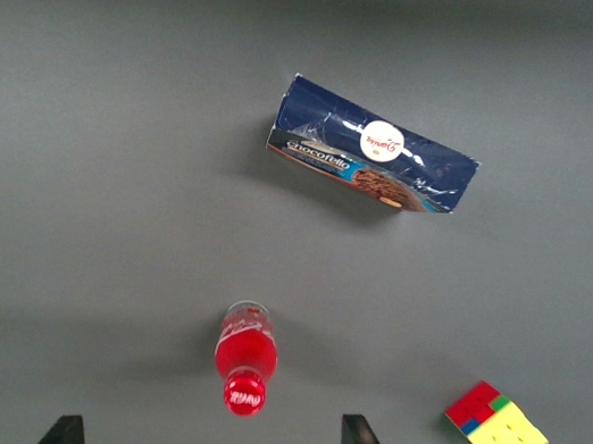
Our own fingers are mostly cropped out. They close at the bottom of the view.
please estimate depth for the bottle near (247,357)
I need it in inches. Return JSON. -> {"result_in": 13.3}
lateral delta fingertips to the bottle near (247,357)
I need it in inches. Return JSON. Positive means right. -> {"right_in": 0.7}
